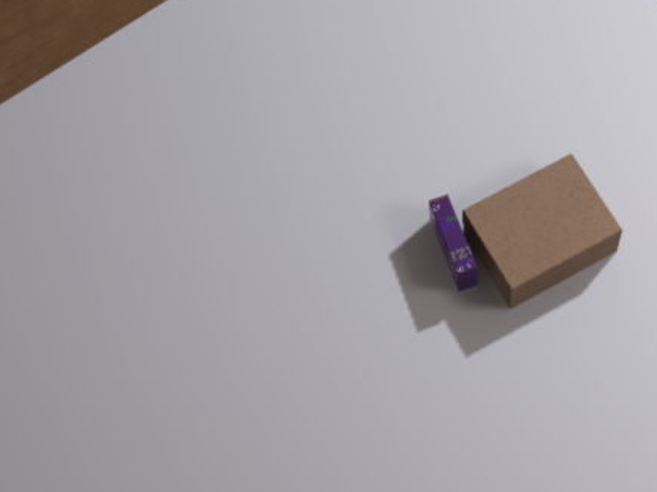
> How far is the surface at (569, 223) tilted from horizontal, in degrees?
0°
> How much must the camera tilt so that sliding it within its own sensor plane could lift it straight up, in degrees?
68°
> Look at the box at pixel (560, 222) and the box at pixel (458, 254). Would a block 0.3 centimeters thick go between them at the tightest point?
Yes
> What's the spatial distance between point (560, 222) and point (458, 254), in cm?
8.3 centimeters
